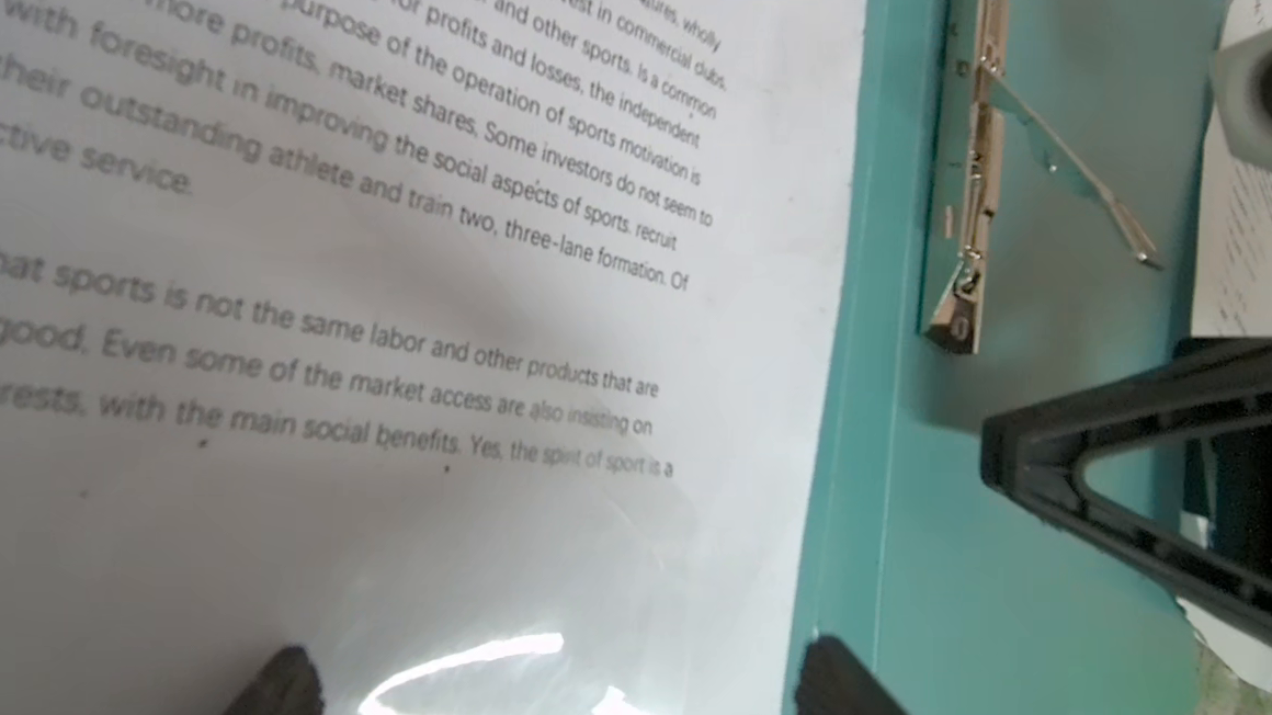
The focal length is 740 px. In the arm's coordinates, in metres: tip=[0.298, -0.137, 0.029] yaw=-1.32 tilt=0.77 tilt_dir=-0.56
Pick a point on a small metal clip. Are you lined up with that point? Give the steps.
Small metal clip: pixel (975, 34)
Where the gripper would land if it went straight down: (470, 623)
Gap right in the image ≈ 0.141 m
Gap up in the image ≈ 0.107 m
Image right, in the arm's axes = (cos(yaw), sin(yaw)) = (cos(-1.32), sin(-1.32)) = (0.248, -0.969)
Image up, in the arm's axes = (-sin(yaw), cos(yaw)) = (0.969, 0.248)
Move = gap right × image right + gap up × image up = 0.141 × (0.248, -0.969) + 0.107 × (0.969, 0.248) = (0.139, -0.110) m
Target = tip + move = (0.298, -0.137) + (0.139, -0.110) = (0.437, -0.247) m
Distance to move = √(0.139² + (-0.110)²) = 0.177 m
Lined up (within 0.02 m)? 0.177 ≥ 0.02, so no
